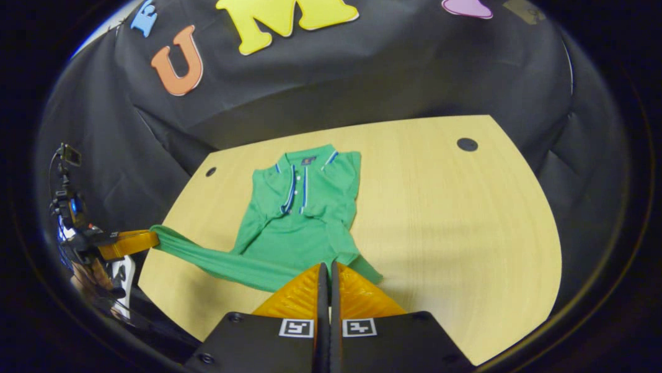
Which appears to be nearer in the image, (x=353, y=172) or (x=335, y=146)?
(x=353, y=172)

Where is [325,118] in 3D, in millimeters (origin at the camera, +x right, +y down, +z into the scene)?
(-17, -237, 579)

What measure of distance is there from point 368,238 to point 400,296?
127 mm

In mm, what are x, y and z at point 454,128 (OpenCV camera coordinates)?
(342, -178, 451)

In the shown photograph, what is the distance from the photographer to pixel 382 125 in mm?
551

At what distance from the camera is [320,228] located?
35.9cm

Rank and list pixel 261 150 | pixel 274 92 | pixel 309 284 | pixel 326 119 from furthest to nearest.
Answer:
1. pixel 261 150
2. pixel 326 119
3. pixel 274 92
4. pixel 309 284

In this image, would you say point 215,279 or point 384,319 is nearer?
point 384,319

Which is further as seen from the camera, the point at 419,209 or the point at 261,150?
the point at 261,150

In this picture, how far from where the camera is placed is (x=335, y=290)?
102 millimetres

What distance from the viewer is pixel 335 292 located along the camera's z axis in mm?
100

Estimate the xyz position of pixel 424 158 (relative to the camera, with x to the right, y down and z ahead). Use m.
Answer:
(0.212, -0.070, 0.411)

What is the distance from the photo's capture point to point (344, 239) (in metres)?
0.325

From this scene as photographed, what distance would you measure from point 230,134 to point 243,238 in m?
0.508

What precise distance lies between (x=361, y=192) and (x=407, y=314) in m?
0.341

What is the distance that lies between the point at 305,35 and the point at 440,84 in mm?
379

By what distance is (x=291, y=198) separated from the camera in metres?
0.421

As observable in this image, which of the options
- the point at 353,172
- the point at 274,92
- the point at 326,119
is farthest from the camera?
the point at 326,119

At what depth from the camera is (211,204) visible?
0.517 m

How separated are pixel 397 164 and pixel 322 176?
0.171m

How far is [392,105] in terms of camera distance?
1.652 ft

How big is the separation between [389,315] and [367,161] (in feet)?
1.351

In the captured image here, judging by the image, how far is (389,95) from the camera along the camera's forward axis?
1.564 ft
